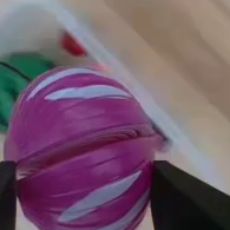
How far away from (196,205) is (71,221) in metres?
0.034

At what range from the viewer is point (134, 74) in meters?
0.288

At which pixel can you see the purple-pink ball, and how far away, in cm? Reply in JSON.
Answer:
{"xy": [82, 161], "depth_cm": 9.6}

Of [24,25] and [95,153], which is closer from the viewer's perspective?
[95,153]

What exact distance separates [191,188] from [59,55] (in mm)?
215

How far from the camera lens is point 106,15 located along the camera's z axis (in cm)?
27.6

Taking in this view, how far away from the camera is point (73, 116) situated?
0.102 meters

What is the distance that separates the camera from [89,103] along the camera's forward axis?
10.5 cm

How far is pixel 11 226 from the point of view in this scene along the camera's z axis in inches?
3.52

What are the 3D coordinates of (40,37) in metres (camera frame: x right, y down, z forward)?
(-0.056, -0.059, 0.283)

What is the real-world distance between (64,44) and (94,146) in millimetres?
199

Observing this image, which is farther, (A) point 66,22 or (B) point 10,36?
(A) point 66,22

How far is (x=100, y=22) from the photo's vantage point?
27.8cm

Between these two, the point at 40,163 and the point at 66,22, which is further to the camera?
the point at 66,22

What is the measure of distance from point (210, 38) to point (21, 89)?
0.132 m

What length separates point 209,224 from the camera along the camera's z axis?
0.079 metres

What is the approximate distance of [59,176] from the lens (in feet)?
0.316

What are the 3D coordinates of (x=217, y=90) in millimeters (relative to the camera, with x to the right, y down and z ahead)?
(70, -17, 283)
